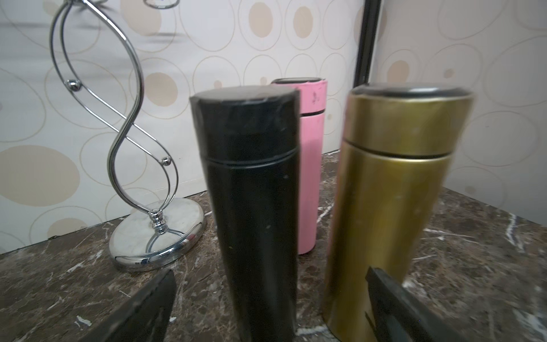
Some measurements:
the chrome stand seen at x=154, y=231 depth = 30.8 centimetres.
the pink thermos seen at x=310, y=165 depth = 22.4 centimetres.
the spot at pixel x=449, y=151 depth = 10.3 centimetres.
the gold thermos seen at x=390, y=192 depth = 11.2 centimetres.
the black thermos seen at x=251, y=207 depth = 10.8 centimetres.
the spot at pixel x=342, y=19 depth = 49.5 centimetres.
